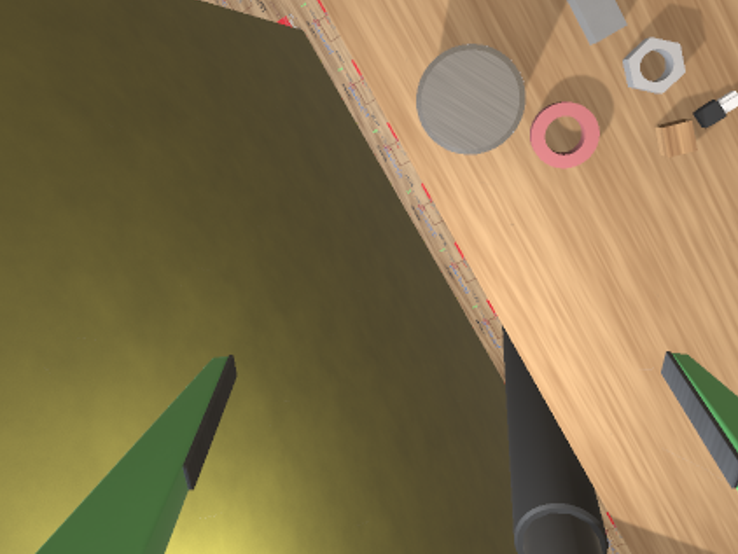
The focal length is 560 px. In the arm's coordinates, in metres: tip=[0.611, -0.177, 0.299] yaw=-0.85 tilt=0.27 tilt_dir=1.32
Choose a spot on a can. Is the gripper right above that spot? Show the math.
Can: pixel (471, 98)
Where the gripper would land: (477, 157)
Error right in the picture ≈ -0.003 m
Error up in the picture ≈ 0.054 m
Picture right, in the arm's axes = (cos(yaw), sin(yaw)) = (cos(-0.85), sin(-0.85)) = (0.660, -0.751)
Picture up, in the arm's axes = (-sin(yaw), cos(yaw)) = (0.751, 0.660)
Move = error right · picture right + error up · picture up = -0.003 · (0.660, -0.751) + 0.054 · (0.751, 0.660) = (0.039, 0.038) m
Goal = tip + move = (0.611, -0.177) + (0.039, 0.038) = (0.650, -0.139) m
Length of the move = √(0.039² + 0.038²) = 0.054 m
Lined up (within 0.02 m)? 0.054 ≥ 0.02, so no
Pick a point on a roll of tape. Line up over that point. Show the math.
Roll of tape: pixel (579, 149)
Where the gripper would land: (477, 157)
Error right in the picture ≈ 0.083 m
Error up in the picture ≈ 0.010 m
Picture right, in the arm's axes = (cos(yaw), sin(yaw)) = (cos(-0.85), sin(-0.85)) = (0.660, -0.751)
Picture up, in the arm's axes = (-sin(yaw), cos(yaw)) = (0.751, 0.660)
Move = error right · picture right + error up · picture up = 0.083 · (0.660, -0.751) + 0.010 · (0.751, 0.660) = (0.062, -0.056) m
Goal = tip + move = (0.611, -0.177) + (0.062, -0.056) = (0.673, -0.233) m
Length of the move = √(0.062² + (-0.056)²) = 0.084 m
Lined up before the move (within 0.02 m)? 0.084 ≥ 0.02, so no
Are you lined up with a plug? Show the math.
Plug: pixel (717, 109)
Where the gripper would land: (477, 157)
Error right in the picture ≈ 0.188 m
Error up in the picture ≈ 0.041 m
Picture right, in the arm's axes = (cos(yaw), sin(yaw)) = (cos(-0.85), sin(-0.85)) = (0.660, -0.751)
Picture up, in the arm's axes = (-sin(yaw), cos(yaw)) = (0.751, 0.660)
Move = error right · picture right + error up · picture up = 0.188 · (0.660, -0.751) + 0.041 · (0.751, 0.660) = (0.155, -0.114) m
Goal = tip + move = (0.611, -0.177) + (0.155, -0.114) = (0.766, -0.291) m
Length of the move = √(0.155² + (-0.114)²) = 0.192 m
Lined up (within 0.02 m)? 0.192 ≥ 0.02, so no
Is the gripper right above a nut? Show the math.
Nut: pixel (670, 70)
Where the gripper would land: (477, 157)
Error right in the picture ≈ 0.148 m
Error up in the picture ≈ 0.071 m
Picture right, in the arm's axes = (cos(yaw), sin(yaw)) = (cos(-0.85), sin(-0.85)) = (0.660, -0.751)
Picture up, in the arm's axes = (-sin(yaw), cos(yaw)) = (0.751, 0.660)
Move = error right · picture right + error up · picture up = 0.148 · (0.660, -0.751) + 0.071 · (0.751, 0.660) = (0.151, -0.064) m
Goal = tip + move = (0.611, -0.177) + (0.151, -0.064) = (0.762, -0.241) m
Length of the move = √(0.151² + (-0.064)²) = 0.164 m
Lined up (within 0.02 m)? 0.164 ≥ 0.02, so no
